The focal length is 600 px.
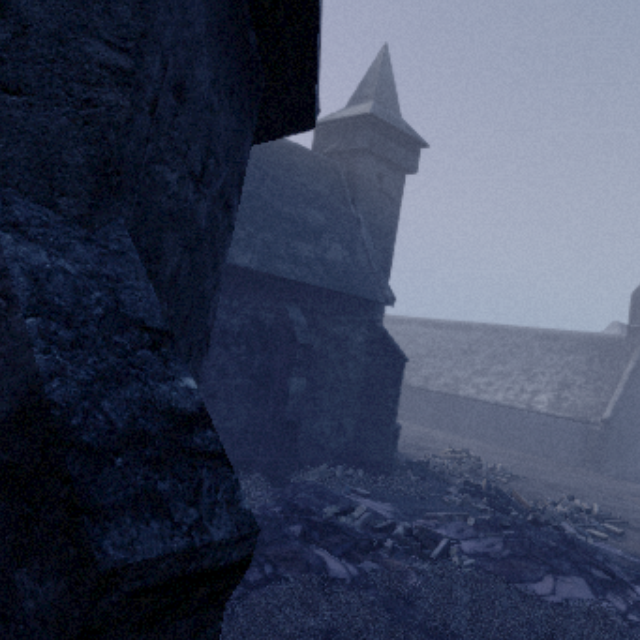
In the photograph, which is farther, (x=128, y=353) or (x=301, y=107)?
(x=301, y=107)

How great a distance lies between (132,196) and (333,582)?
11884 millimetres

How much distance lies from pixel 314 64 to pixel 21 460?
12.9ft

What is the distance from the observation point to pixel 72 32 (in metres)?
2.53

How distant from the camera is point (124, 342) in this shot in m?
2.42

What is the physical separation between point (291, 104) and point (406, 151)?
2318 cm

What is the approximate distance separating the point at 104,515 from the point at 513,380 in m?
46.0

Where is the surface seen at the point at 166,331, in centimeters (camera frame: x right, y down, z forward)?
(-65, 3, 266)

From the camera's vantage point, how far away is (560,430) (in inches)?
1585

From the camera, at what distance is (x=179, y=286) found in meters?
4.35

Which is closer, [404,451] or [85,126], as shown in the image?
[85,126]

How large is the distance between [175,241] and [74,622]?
259cm

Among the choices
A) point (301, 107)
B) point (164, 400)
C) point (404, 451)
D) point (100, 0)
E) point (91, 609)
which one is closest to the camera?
point (91, 609)

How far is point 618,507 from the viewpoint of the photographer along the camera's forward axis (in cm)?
2741

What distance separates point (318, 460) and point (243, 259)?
322 inches

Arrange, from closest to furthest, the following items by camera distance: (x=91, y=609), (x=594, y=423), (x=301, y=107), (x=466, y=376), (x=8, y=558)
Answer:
(x=91, y=609), (x=8, y=558), (x=301, y=107), (x=594, y=423), (x=466, y=376)

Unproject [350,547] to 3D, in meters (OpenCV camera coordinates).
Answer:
(0.77, 5.11, 15.01)

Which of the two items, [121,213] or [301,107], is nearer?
[121,213]

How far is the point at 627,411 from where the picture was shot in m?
39.8

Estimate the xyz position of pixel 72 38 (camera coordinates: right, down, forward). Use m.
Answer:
(-1.08, -1.24, 2.54)

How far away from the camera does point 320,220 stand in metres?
24.6

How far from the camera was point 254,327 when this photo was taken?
21033 mm

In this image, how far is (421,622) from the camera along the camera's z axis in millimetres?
12000
